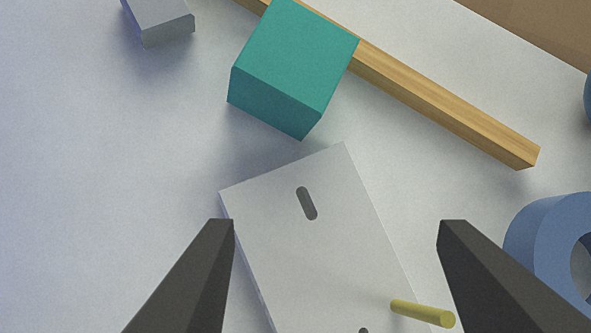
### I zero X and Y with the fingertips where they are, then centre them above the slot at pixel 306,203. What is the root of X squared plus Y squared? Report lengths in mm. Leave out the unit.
14

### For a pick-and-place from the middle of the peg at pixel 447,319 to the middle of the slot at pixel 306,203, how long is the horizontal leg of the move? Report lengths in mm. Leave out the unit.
52

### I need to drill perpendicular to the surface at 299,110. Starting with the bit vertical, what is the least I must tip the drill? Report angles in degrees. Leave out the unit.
90

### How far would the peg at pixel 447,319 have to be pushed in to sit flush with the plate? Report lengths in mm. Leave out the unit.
36

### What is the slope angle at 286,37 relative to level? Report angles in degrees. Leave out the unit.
0

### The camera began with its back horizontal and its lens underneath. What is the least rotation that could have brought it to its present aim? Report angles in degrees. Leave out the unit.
17

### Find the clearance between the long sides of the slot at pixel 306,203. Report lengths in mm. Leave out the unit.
5

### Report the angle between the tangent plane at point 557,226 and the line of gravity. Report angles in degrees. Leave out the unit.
90

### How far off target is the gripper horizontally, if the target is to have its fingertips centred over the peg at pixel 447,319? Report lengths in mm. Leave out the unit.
46

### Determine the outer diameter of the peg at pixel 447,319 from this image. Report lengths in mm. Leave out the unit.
5

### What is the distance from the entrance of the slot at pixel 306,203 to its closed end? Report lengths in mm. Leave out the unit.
7

